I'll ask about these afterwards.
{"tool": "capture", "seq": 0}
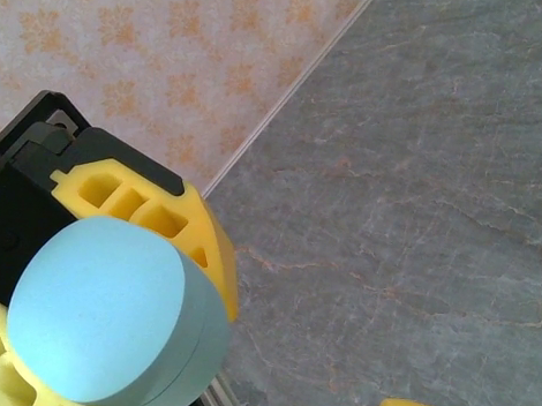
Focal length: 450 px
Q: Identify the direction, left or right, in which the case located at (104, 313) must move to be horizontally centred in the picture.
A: right
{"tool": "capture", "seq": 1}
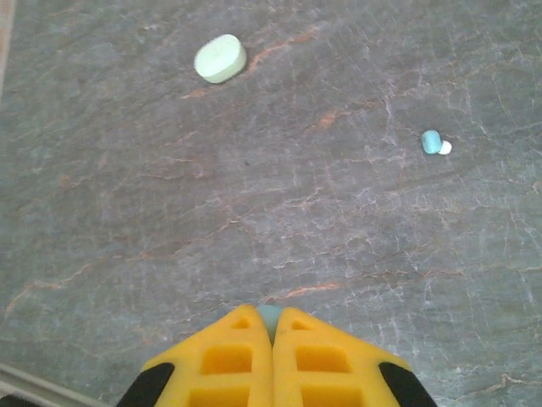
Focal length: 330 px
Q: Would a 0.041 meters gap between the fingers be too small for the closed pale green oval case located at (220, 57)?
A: yes
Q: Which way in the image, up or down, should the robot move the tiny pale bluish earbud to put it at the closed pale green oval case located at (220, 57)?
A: up
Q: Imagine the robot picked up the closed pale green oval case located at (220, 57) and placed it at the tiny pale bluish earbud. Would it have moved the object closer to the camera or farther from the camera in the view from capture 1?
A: closer
